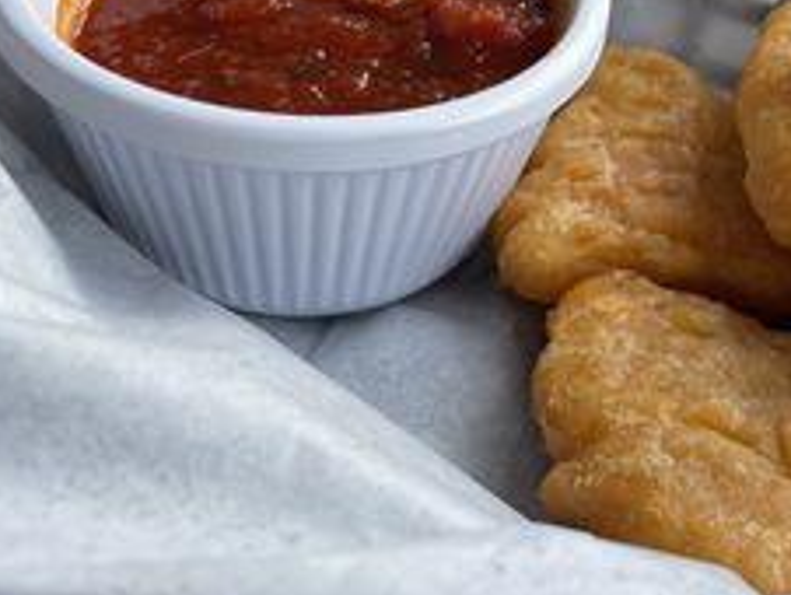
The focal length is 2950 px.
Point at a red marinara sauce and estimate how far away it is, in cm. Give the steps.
Position in the image: (323, 8)
Endpoints: (85, 15), (551, 1)
Size in the image = √((551 − 85)² + (15 − 1)²) = 466 px
Real size ≈ 5.6 cm
Depth = focal length × real size / size in the image = 2950 × 5.6 / 466 = 35.5 cm
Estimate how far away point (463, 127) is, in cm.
33.7
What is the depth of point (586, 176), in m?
0.362
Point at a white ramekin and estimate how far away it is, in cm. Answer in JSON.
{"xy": [274, 162], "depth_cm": 33.0}
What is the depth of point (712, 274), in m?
0.356
